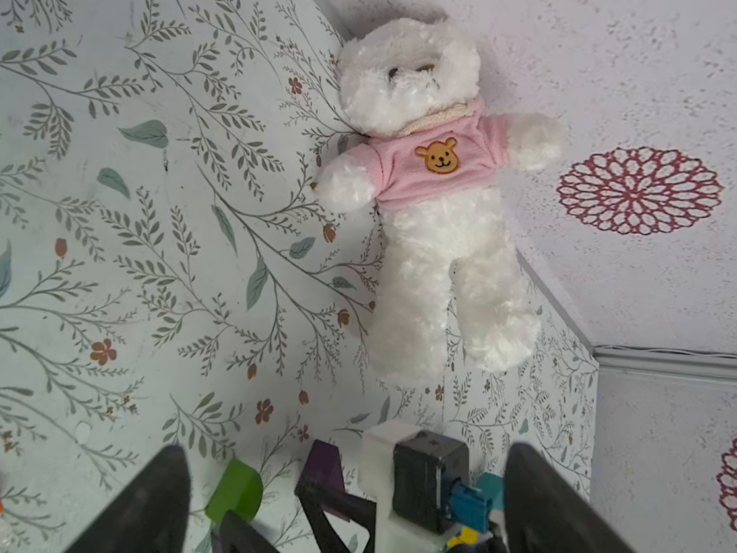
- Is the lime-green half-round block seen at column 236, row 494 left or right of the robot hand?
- Left.
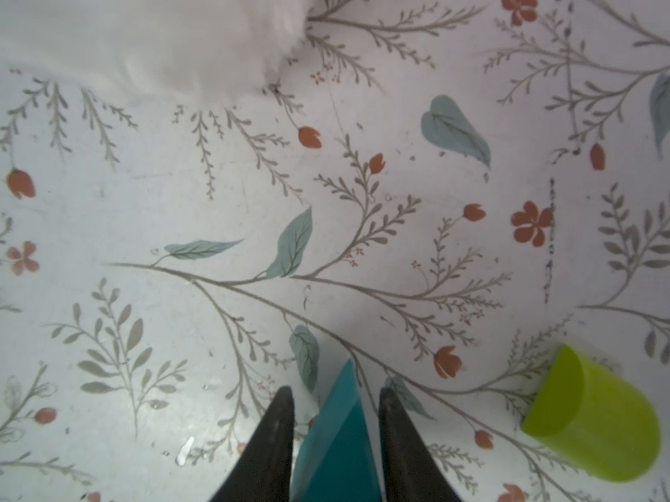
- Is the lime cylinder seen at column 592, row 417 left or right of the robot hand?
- Right.
